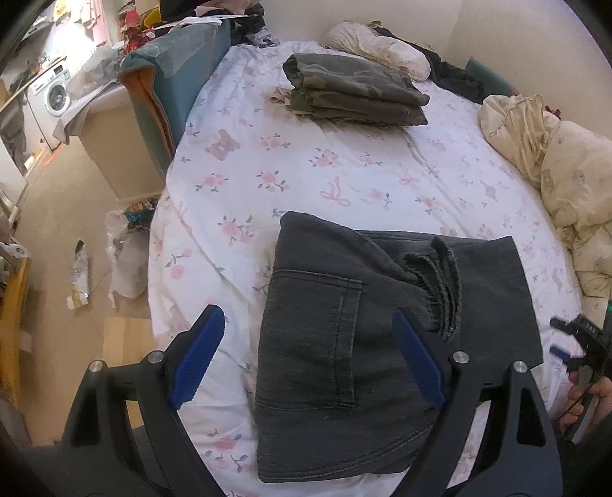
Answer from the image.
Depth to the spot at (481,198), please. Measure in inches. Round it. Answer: Approximately 16 inches.
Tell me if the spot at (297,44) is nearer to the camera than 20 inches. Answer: No.
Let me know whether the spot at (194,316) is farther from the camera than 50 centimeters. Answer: No.
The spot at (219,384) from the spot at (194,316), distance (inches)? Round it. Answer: Approximately 3 inches.
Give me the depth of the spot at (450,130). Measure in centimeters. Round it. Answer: Approximately 55 centimeters.
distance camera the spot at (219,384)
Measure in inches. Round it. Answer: Approximately 8 inches.
